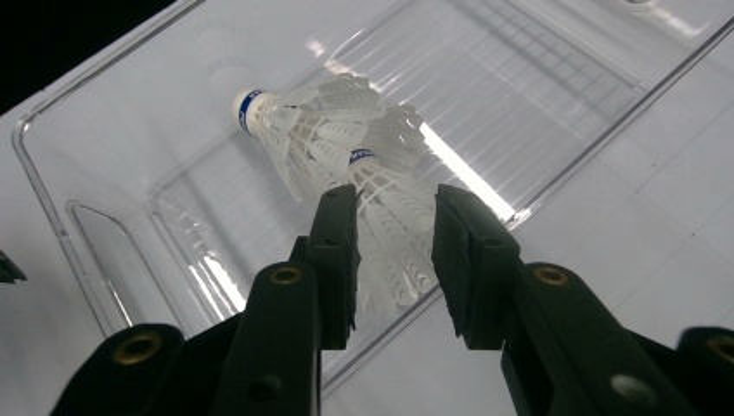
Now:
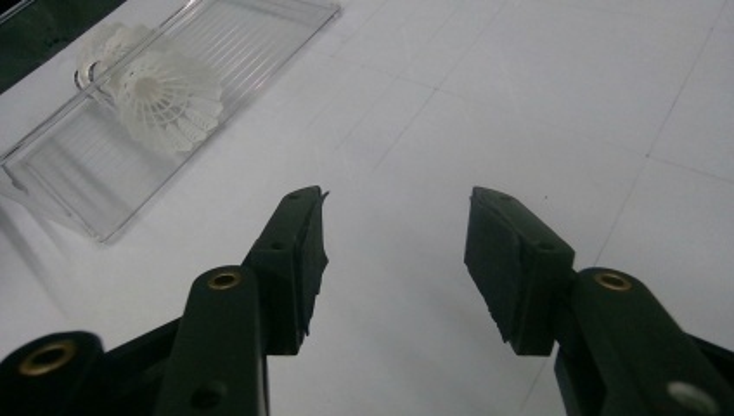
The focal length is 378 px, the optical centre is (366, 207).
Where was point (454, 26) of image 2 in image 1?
out of view
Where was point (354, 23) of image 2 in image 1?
[672, 132]
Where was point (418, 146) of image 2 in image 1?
out of view
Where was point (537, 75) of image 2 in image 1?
out of view
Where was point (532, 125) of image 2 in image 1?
out of view
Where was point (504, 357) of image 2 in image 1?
out of view
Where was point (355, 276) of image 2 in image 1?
out of view
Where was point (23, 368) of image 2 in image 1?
on the gripper
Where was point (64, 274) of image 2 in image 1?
out of view
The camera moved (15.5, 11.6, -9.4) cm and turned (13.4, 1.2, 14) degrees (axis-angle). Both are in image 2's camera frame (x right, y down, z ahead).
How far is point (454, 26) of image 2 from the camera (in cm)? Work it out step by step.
In image 1: out of view, so can't triangulate
Estimated depth: about 26.6 cm
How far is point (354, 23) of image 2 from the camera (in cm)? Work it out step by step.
In image 1: (672, 132)
Lens distortion: small
With the camera's turn undone = (672, 132) rotated by (-13.4, -1.2, -14) degrees = (632, 154)
Disparity in x = 632 - 354 = 278 px
Pixels from centre = 632 - 366 = 266 px
Depth = (focal length * move right - pixels from centre * move ahead) / disparity = (378 * 15.5 - 266 * (-9.4)) / 278 = (5859 - (-2500.4)) / 278 = 8359.4 / 278 = 30.1 cm
